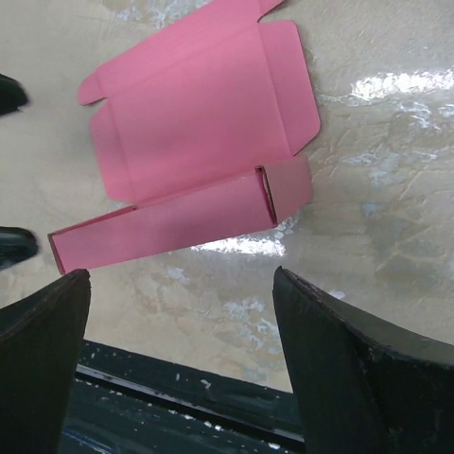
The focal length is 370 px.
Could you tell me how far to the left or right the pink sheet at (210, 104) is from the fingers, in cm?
Right: 1.8 centimeters.
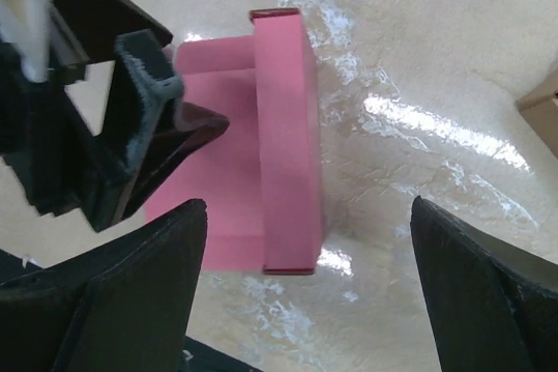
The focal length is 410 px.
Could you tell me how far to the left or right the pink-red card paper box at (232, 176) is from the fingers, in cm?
Left: 5.2 centimeters.
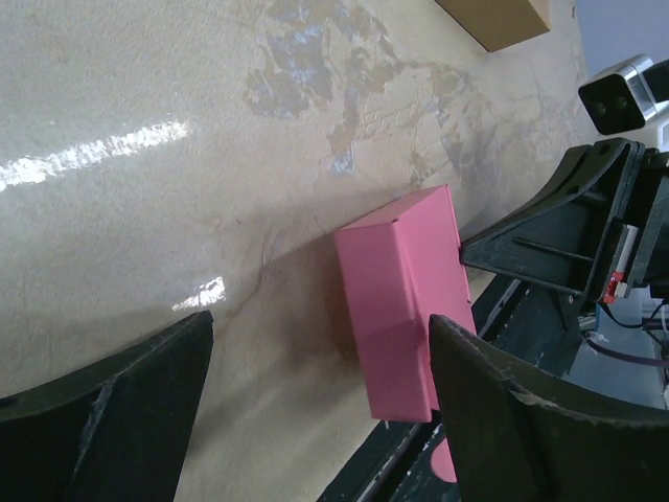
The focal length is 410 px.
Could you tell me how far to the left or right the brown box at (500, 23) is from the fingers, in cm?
Right: 13.6 centimeters.
